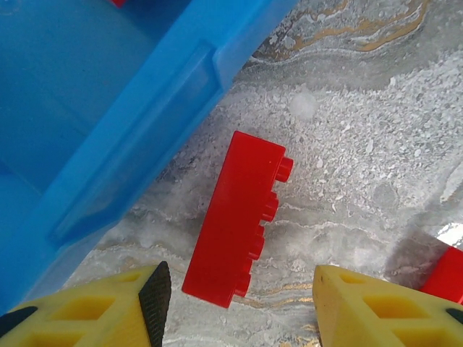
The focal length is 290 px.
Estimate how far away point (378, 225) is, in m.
0.128
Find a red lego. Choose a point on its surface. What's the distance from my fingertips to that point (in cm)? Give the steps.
Where the fingertips would meet: at (239, 280), depth ≈ 9.3 cm
Red lego: at (230, 241), depth ≈ 10.3 cm
Ahead = object depth - fingertip depth = 10.3 - 9.3 = 1.0 cm
Right of the fingertips ≈ -0.3 cm
Down from the fingertips ≈ -1.1 cm
Straight-line distance = √(ahead² + right² + down²) = √(1.0² + (-0.3)² + (-1.1)²) = 1.5 cm
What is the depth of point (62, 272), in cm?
10.4
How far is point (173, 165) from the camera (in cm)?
13.5
